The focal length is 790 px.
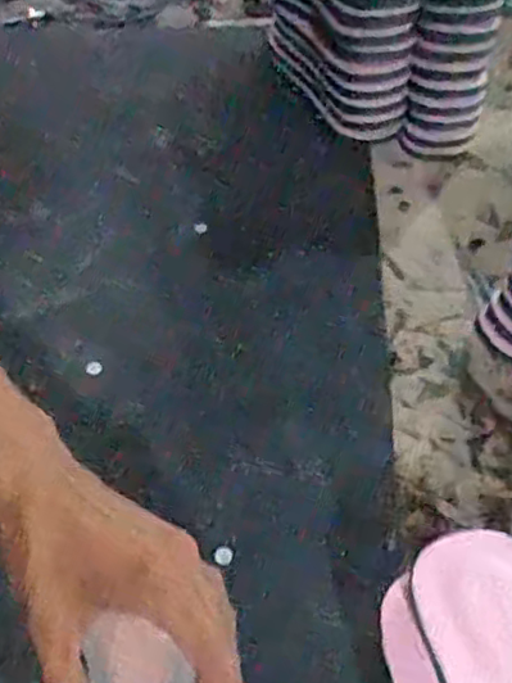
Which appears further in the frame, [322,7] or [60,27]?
[60,27]

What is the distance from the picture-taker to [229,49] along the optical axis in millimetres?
1030

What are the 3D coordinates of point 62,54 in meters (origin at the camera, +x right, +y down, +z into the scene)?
(-0.260, -0.380, 1.064)

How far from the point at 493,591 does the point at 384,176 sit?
50.0cm

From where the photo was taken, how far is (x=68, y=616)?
366 mm

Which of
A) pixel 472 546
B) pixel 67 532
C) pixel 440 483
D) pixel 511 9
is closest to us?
pixel 67 532

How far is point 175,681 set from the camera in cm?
39.7

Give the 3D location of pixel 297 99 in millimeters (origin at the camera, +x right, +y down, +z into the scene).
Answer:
(44, -269, 907)

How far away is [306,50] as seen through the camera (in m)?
0.88

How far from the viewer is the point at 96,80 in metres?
1.03

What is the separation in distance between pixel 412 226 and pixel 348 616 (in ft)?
1.31

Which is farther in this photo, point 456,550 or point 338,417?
point 338,417

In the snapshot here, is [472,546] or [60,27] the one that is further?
[60,27]

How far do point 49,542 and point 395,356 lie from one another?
1.248ft

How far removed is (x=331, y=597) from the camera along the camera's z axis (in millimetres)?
527

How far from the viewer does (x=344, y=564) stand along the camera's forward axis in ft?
1.78

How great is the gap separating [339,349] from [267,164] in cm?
29.3

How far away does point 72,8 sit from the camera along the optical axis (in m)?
1.11

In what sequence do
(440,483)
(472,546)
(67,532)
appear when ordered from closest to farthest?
(67,532)
(472,546)
(440,483)

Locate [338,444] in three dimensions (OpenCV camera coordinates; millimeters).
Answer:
(63, 81, 613)

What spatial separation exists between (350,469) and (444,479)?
0.224 feet

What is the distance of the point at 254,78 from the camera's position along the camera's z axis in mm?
973

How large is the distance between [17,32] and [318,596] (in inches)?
34.42
